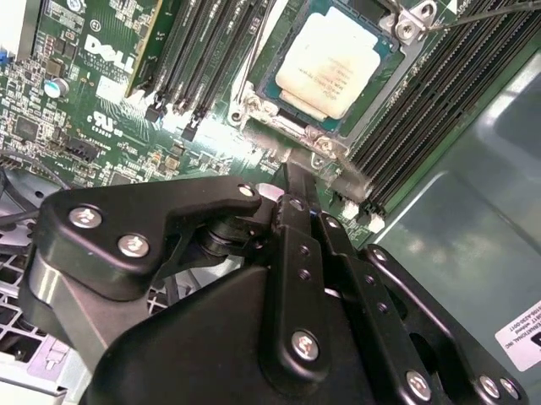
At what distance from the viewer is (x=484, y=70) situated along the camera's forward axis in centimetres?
17.6

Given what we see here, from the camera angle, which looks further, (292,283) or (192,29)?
(192,29)

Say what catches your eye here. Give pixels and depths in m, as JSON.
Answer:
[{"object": "cpu", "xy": [336, 60], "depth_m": 0.168}]

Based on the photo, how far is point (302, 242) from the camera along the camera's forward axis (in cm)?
9.9

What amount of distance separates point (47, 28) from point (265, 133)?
123 mm

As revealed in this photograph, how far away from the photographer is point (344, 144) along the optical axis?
0.650ft

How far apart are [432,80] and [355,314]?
149 millimetres

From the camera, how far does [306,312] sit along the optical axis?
0.239ft

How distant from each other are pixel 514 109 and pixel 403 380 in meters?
0.17

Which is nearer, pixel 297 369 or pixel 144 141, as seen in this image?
pixel 297 369

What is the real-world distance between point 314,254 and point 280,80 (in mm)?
108

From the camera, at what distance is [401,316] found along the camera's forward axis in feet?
0.36

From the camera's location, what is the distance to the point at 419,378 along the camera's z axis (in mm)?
70

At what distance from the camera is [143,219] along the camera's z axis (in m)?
0.08

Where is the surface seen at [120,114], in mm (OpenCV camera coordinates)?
(-84, -49, 189)

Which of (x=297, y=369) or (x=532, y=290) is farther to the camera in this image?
(x=532, y=290)

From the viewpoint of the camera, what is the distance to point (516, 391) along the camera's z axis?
8.6 centimetres

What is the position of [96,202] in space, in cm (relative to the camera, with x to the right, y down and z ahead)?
(-4.0, 0.1, 7.7)
